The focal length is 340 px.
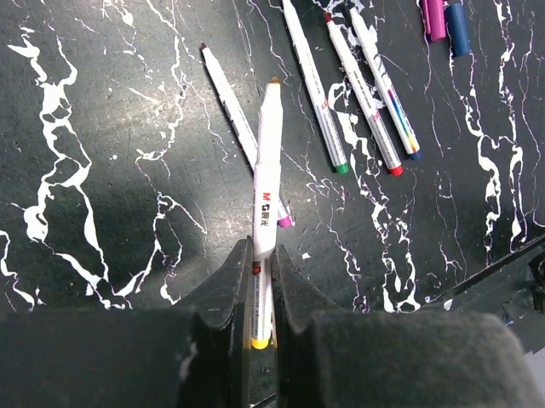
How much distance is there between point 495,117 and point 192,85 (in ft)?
0.949

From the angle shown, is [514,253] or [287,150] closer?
[287,150]

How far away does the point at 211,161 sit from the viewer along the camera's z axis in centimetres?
22.2

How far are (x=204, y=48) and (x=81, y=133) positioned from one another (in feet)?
0.297

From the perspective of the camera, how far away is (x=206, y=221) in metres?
0.225

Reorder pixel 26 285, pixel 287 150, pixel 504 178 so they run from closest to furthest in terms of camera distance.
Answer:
pixel 26 285, pixel 287 150, pixel 504 178

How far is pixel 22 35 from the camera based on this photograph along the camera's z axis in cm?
17.6

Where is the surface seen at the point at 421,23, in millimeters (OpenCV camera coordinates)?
(129, -152, 274)

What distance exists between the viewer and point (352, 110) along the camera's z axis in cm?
25.8

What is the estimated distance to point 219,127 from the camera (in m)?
0.221

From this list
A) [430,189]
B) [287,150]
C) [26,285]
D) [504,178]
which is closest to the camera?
[26,285]

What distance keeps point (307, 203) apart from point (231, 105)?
9.1cm

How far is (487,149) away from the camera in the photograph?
320 mm

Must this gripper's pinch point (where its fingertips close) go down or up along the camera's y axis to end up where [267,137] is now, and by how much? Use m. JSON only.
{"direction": "up", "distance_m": 0.043}

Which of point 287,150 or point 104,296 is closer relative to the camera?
point 104,296

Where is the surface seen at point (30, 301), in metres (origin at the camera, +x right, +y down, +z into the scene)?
(-0.137, 0.055, 0.191)

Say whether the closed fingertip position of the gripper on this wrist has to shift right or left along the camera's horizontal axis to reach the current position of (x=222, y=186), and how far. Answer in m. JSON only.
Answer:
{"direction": "left", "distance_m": 0.028}

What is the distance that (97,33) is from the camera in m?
0.189

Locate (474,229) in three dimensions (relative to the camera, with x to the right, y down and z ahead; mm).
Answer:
(205, 23, 327)

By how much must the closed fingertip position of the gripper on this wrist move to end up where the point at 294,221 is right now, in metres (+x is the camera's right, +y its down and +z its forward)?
(0.022, -0.008, 0.101)

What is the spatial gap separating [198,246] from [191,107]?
0.091 meters

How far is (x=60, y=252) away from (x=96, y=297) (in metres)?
0.035

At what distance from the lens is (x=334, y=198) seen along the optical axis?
261mm

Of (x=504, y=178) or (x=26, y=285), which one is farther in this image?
(x=504, y=178)

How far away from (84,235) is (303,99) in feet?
0.561

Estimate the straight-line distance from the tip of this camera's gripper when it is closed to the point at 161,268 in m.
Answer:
0.098

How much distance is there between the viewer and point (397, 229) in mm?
289
